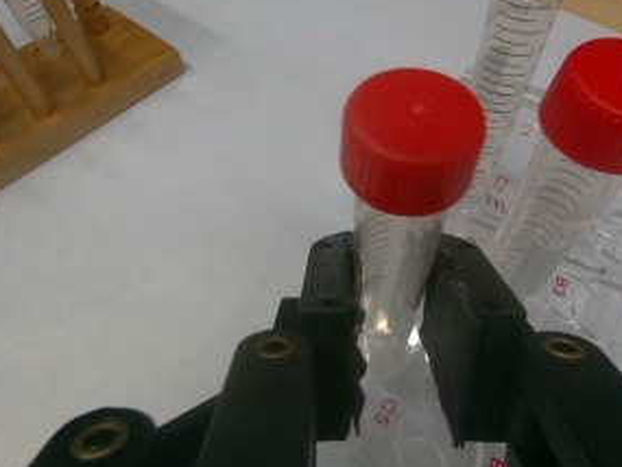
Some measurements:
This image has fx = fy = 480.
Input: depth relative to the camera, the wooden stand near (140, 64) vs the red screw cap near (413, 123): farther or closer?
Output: farther
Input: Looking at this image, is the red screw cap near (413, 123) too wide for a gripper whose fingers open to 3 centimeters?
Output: no
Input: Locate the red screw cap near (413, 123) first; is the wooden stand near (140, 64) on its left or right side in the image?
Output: left
